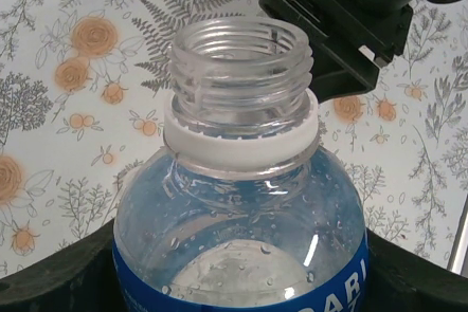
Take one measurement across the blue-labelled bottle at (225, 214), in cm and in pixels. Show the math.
Physical span ≈ 6.7 cm
Edge pixels: (118, 214), (362, 214)
Apparent span = 362 - 118 = 244 px
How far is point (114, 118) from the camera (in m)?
0.355
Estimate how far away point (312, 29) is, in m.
0.266
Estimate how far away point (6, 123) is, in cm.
34.1
